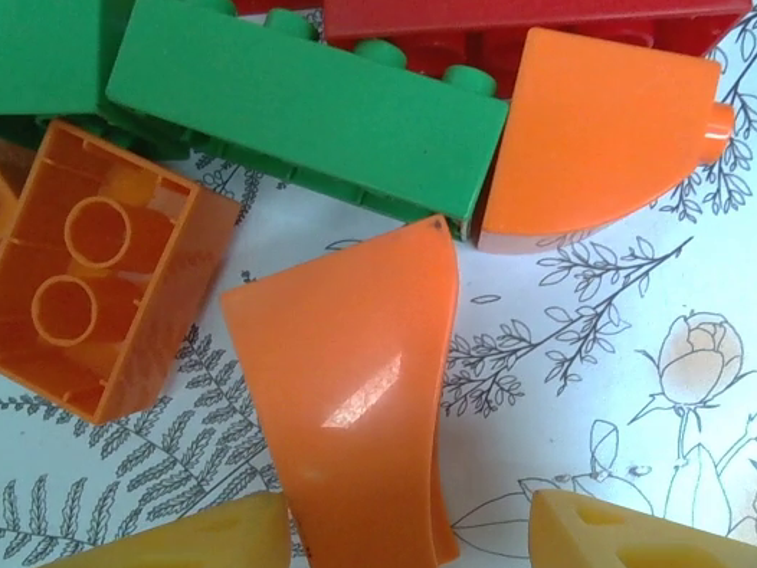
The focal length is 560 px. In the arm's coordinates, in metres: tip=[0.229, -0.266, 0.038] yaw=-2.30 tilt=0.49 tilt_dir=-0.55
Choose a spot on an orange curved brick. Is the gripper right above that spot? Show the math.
Orange curved brick: at (613, 120)
Where the gripper would land: (410, 516)
Offset right in the picture ≈ 0.033 m
Offset up in the picture ≈ 0.063 m
Picture right, in the arm's axes = (cos(yaw), sin(yaw)) = (cos(-2.30), sin(-2.30)) = (-0.666, -0.746)
Picture up, in the arm's axes = (-sin(yaw), cos(yaw)) = (0.746, -0.666)
Move = offset right × picture right + offset up × picture up = 0.033 × (-0.666, -0.746) + 0.063 × (0.746, -0.666) = (0.025, -0.067) m
New position = tip + move = (0.229, -0.266) + (0.025, -0.067) = (0.254, -0.333) m
Distance to move = √(0.025² + (-0.067)²) = 0.072 m
Lined up (within 0.02 m)? 0.072 ≥ 0.02, so no
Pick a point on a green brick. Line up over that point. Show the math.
Green brick: at (396, 141)
Where the gripper would land: (410, 516)
Offset right in the picture ≈ 0.001 m
Offset up in the picture ≈ 0.061 m
Picture right, in the arm's axes = (cos(yaw), sin(yaw)) = (cos(-2.30), sin(-2.30)) = (-0.666, -0.746)
Picture up, in the arm's axes = (-sin(yaw), cos(yaw)) = (0.746, -0.666)
Move = offset right × picture right + offset up × picture up = 0.001 × (-0.666, -0.746) + 0.061 × (0.746, -0.666) = (0.045, -0.041) m
New position = tip + move = (0.229, -0.266) + (0.045, -0.041) = (0.274, -0.307) m
Distance to move = √(0.045² + (-0.041)²) = 0.061 m
Already lined up (within 0.02 m)? 0.061 ≥ 0.02, so no
